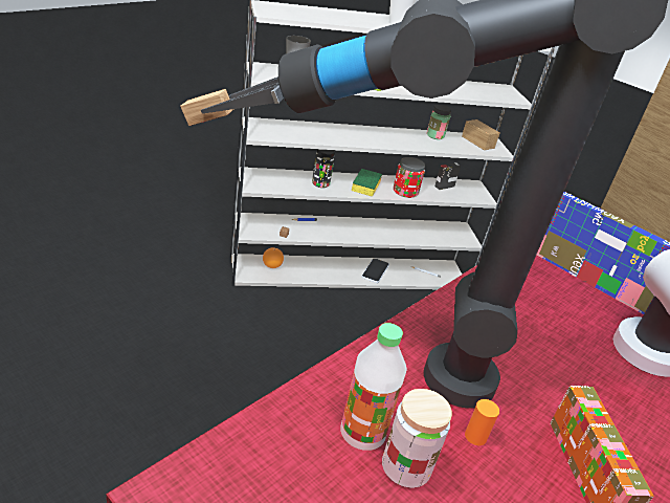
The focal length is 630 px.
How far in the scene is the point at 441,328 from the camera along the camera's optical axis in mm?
1126

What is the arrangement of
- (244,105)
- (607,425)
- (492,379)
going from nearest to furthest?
1. (244,105)
2. (607,425)
3. (492,379)

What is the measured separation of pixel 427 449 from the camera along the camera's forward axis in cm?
79.3

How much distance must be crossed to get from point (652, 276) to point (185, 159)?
2.20 metres

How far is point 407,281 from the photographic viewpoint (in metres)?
2.34

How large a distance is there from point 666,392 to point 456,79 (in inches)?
28.56

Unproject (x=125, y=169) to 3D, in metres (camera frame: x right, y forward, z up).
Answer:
(-0.913, 2.712, 0.357)

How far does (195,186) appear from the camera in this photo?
8.816 ft

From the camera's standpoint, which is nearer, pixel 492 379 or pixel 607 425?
pixel 607 425

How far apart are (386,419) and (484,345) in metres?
0.18

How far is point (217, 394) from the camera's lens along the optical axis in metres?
1.77

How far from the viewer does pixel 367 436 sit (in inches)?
34.08

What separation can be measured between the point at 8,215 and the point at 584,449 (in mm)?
2150

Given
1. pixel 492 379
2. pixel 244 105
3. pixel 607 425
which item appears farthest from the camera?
pixel 492 379

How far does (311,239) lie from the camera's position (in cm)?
214.0

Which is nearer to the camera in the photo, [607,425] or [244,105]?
[244,105]

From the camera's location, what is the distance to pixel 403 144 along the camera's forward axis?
2.02 meters

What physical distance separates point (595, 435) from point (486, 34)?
1.800ft

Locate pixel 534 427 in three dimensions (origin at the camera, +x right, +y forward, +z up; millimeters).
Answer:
(303, 969, -267)

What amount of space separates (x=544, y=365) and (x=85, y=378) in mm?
1251

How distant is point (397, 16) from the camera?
5.848ft

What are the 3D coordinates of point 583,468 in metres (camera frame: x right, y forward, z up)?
(0.344, 0.882, -0.300)
